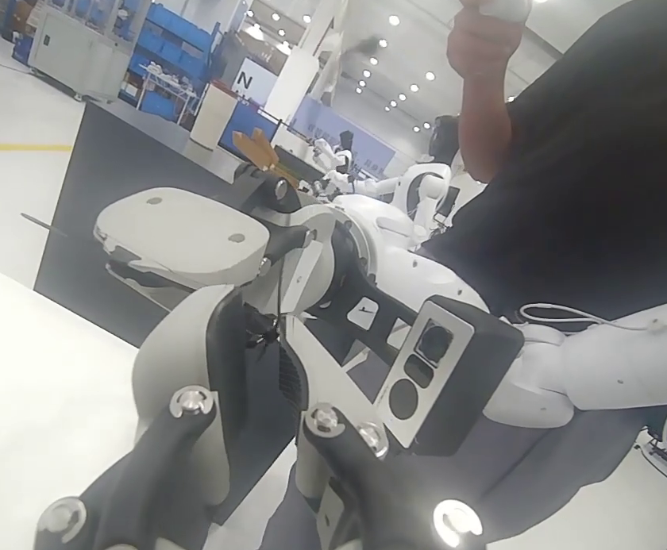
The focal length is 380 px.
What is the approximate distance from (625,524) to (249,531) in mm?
3363

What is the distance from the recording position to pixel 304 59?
21.371ft

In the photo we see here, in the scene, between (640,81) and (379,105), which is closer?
(640,81)

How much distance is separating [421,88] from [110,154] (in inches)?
288.07

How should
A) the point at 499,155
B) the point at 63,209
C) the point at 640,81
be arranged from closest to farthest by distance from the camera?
the point at 640,81 → the point at 499,155 → the point at 63,209

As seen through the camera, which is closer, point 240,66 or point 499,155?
point 499,155

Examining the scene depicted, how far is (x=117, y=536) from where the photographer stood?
53mm

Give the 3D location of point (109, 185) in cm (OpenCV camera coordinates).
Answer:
(-45.0, -18.7, 72.7)

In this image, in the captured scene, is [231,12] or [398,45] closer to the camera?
[231,12]

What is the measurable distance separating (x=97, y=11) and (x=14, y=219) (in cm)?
461.2

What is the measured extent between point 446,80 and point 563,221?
747.5 cm

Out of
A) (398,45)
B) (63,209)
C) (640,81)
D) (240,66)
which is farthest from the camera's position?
(398,45)

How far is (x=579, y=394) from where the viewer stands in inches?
16.09

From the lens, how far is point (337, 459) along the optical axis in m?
0.08

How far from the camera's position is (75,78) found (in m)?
4.62

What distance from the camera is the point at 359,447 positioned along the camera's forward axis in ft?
0.26

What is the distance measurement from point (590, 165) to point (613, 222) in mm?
78

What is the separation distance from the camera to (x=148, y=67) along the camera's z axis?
5.59m

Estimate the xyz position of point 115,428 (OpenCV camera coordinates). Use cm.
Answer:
(-26.1, 18.3, 40.2)

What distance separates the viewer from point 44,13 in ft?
14.38

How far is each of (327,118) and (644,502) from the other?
6.30m

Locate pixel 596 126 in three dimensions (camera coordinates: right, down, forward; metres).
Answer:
(0.316, -0.177, 0.523)

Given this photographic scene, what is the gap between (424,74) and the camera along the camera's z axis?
7087 millimetres
